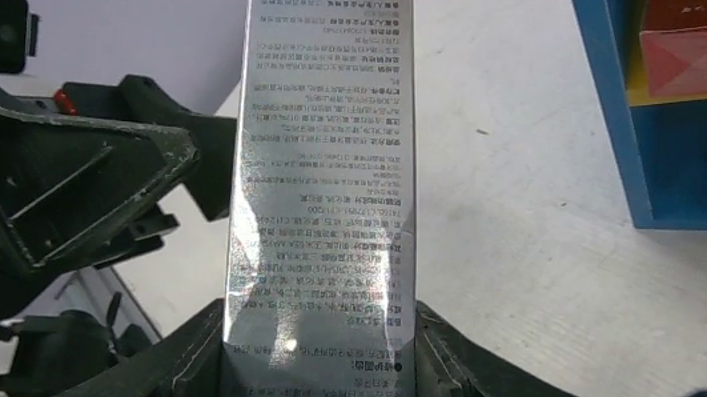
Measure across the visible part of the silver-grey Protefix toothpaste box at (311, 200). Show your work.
Real span ≈ 4.3 cm
Edges: (232, 198), (413, 204)
Apparent span = √((413 - 232)² + (204 - 198)²) = 181 px
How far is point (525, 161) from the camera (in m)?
0.420
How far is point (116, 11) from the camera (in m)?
0.647
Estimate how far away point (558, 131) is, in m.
0.415
